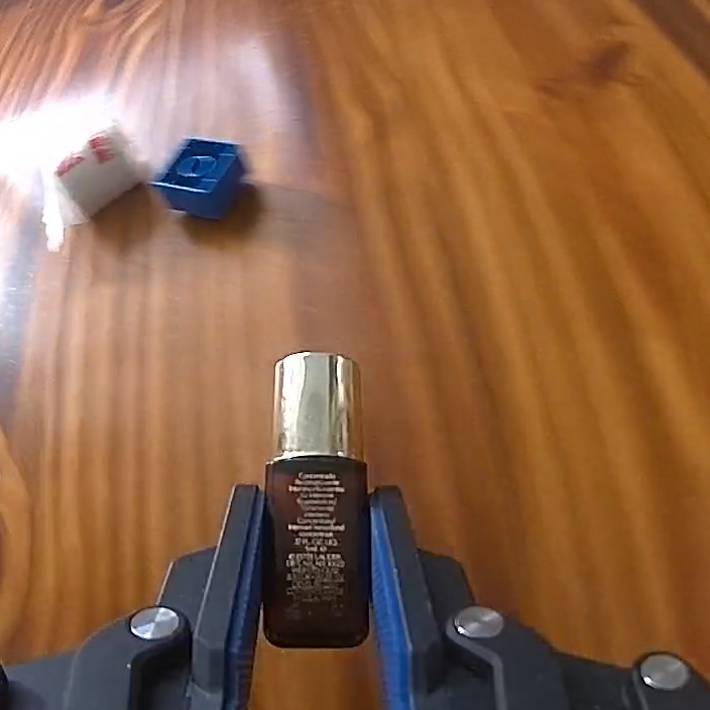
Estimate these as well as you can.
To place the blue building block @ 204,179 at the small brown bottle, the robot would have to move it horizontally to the right in the image.
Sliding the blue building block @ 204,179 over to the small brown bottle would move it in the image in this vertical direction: down.
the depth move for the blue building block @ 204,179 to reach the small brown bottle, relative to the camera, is closer
